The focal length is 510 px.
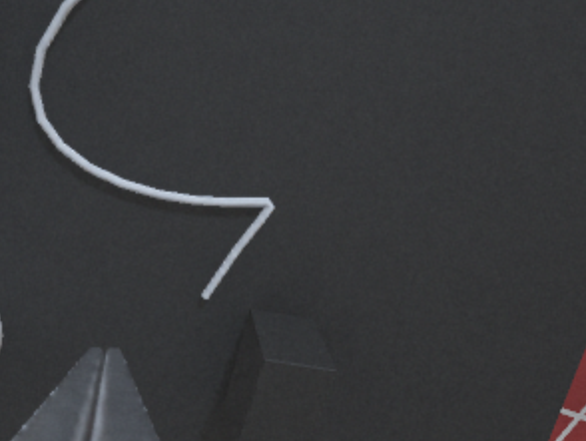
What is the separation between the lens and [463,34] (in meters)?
0.202

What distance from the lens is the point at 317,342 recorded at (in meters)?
0.214

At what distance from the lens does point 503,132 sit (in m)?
0.219

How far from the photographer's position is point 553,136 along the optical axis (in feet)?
0.737

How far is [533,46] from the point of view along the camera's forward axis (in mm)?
209

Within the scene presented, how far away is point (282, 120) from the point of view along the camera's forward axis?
0.197m

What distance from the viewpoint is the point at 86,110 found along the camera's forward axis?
6.95 inches

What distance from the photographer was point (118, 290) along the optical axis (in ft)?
0.675
